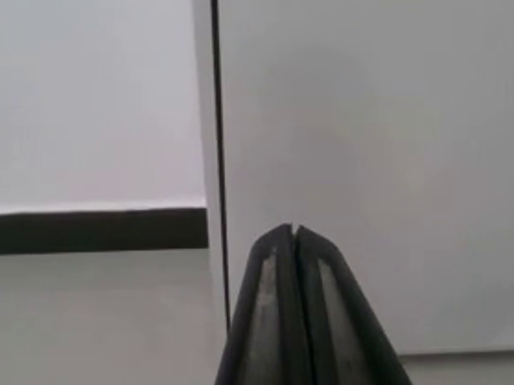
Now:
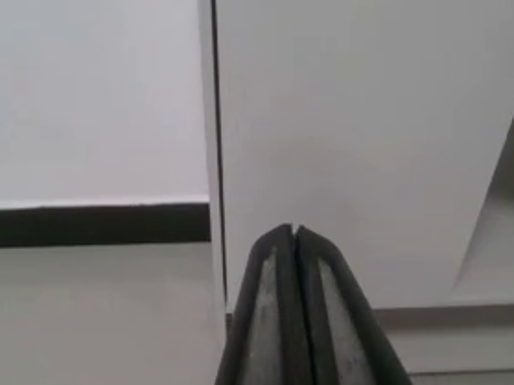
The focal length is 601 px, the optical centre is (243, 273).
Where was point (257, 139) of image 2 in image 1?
[266, 187]
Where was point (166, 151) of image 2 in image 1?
[158, 153]
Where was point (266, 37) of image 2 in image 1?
[280, 68]
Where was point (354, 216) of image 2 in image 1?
[383, 267]
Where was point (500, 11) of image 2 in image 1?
out of view
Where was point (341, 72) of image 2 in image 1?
[379, 110]
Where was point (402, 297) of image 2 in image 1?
[433, 345]
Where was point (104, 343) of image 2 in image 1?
[89, 374]
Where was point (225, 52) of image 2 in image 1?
[226, 87]
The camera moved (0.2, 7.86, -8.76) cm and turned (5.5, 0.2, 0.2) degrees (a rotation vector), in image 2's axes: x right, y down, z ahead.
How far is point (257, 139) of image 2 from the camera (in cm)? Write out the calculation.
Match in image 1: (266, 187)
Lens distortion: small
Corrected for the turn = (266, 187) rotated by (-5.5, -0.2, -0.2) degrees = (264, 245)
Shift in y = 245 - 139 = 106 px
Pixels from centre = 245 - 273 = -28 px
Depth = (focal length × move down - pixels from centre × move ahead) / shift = (601 × 7.86 - (-28) × (-8.76)) / 106 = (4723.86 - 245.28) / 106 = 4478.58 / 106 = 42.3 cm
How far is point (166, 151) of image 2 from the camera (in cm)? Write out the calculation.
Match in image 1: (158, 153)
Lens distortion: small
Corrected for the turn = (158, 153) rotated by (-5.5, -0.2, -0.2) degrees = (157, 212)
Shift in y = 212 - 151 = 61 px
Pixels from centre = 212 - 273 = -61 px
Depth = (focal length × move down - pixels from centre × move ahead) / shift = (601 × 7.86 - (-61) × (-8.76)) / 61 = (4723.86 - 534.36) / 61 = 4189.5 / 61 = 68.7 cm
